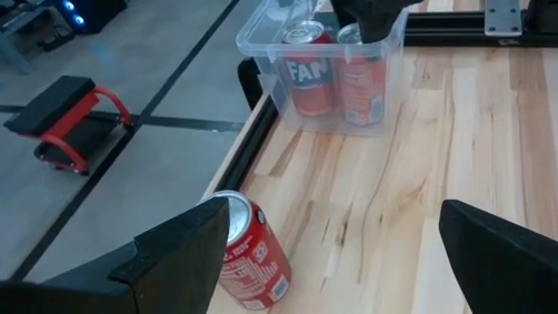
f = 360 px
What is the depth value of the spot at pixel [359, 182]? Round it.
Approx. 43 cm
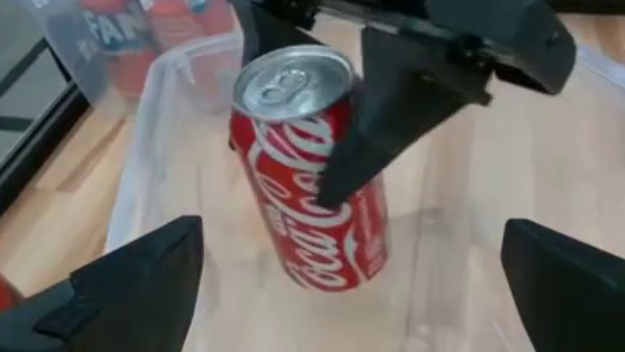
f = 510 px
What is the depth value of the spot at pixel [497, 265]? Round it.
Approx. 33 cm
